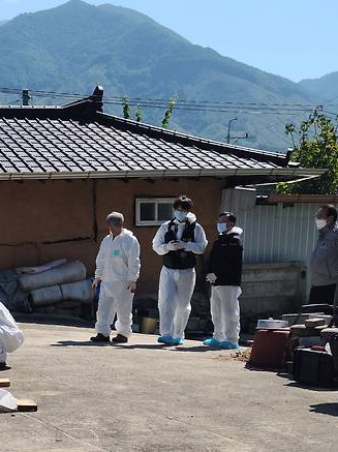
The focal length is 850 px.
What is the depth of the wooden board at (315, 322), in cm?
919.5
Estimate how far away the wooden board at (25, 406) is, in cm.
644.9
